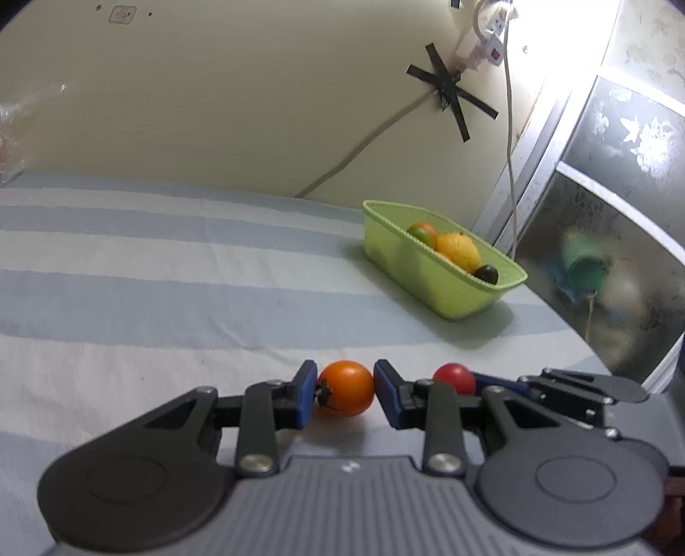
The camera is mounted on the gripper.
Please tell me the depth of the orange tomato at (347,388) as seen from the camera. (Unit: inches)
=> 5.6 in
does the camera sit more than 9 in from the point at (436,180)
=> Yep
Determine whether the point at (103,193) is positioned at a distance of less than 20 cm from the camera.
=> Nope
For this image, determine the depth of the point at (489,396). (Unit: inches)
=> 3.6 in
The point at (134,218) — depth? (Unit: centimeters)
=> 24.0 cm
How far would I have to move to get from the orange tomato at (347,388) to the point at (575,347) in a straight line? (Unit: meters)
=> 0.393 m
